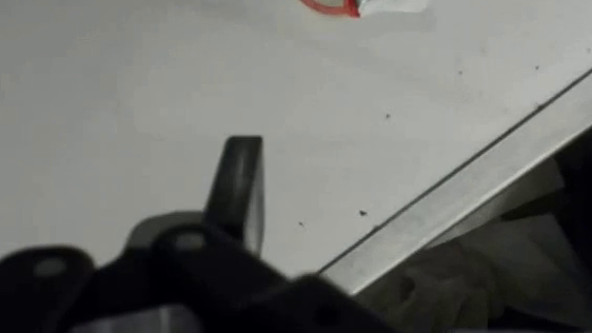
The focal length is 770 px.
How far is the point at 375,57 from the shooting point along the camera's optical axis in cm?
27.9

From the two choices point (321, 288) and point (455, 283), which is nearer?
point (321, 288)

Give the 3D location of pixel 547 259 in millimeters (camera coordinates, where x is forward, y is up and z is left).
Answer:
(529, -63, -171)

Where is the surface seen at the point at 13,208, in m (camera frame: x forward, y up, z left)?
(0.323, -0.016, 0.115)

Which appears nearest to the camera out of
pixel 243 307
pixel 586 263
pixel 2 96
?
pixel 243 307

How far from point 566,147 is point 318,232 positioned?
102 millimetres

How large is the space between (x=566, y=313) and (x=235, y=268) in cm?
48.2

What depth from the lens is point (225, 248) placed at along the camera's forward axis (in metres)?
0.12

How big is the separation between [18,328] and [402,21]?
0.20m

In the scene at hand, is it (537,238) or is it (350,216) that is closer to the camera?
(350,216)

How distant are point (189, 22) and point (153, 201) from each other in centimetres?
7.8

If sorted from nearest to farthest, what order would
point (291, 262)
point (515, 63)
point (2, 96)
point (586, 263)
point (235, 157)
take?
point (235, 157), point (515, 63), point (2, 96), point (291, 262), point (586, 263)

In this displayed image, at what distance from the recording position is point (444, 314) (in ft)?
1.92

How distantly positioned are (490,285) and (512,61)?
0.33 meters

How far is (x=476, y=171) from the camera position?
29.4cm

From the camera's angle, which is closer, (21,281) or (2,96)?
(21,281)

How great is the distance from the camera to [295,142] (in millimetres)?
298

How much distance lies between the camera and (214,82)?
289 millimetres

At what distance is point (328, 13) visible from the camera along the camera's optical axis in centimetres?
24.7

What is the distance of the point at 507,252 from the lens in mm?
548

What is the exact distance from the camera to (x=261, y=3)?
27.4 centimetres

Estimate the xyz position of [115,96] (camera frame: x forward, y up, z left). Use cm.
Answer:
(29.6, 2.7, 6.9)
